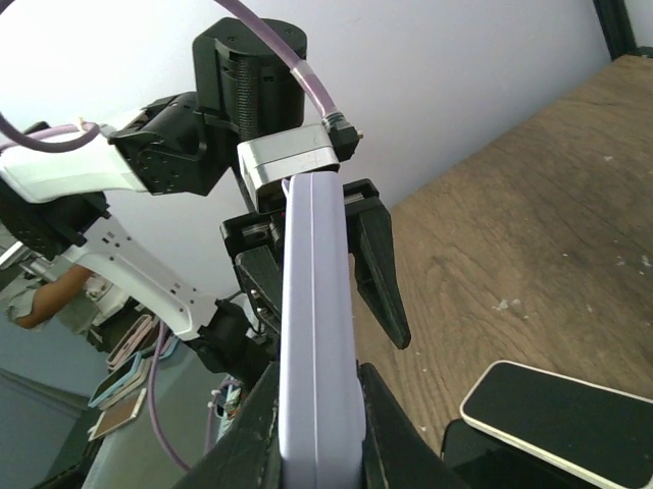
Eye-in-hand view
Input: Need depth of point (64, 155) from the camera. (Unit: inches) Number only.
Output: 13.9
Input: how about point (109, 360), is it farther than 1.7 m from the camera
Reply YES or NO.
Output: NO
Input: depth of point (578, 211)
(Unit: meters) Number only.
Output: 0.479
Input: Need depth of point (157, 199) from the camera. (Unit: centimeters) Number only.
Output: 80.8
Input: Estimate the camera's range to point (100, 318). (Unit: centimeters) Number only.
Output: 145.3
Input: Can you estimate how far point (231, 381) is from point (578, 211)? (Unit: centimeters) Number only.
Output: 57.8
